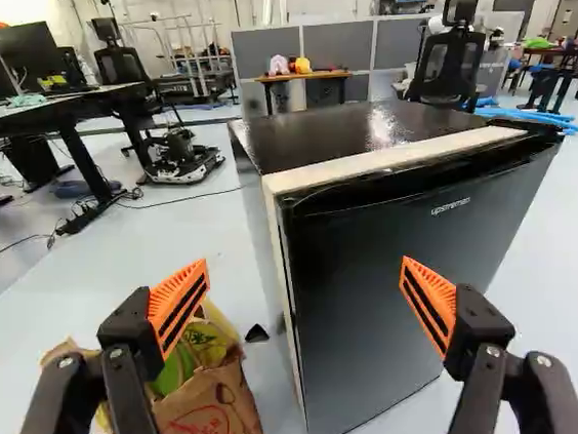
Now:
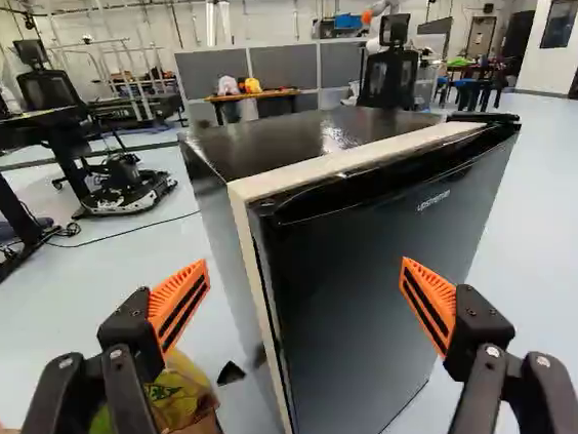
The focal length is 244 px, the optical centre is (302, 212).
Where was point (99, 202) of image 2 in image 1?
[159, 171]
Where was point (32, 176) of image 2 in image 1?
[106, 142]
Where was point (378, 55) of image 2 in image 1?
[439, 36]
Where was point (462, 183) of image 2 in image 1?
[489, 190]
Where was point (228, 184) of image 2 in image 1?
[262, 176]
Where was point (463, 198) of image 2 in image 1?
[491, 203]
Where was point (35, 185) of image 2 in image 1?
[108, 150]
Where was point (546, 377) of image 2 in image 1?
on the gripper
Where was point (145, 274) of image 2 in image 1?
[192, 239]
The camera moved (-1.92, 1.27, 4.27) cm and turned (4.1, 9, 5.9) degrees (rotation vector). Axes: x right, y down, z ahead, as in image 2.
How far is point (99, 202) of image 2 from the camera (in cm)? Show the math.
Match in image 1: (159, 171)
Lens distortion: small
Corrected for the turn = (159, 171) rotated by (-4.1, -9, -5.9) degrees = (100, 204)
Parallax in y = 204 - 202 = 2 px, too small to triangulate
Depth ≈ 181.8 cm
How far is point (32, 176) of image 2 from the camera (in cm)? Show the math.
Match in image 1: (106, 142)
Lens distortion: too large to triangulate
Depth ≈ 280.4 cm
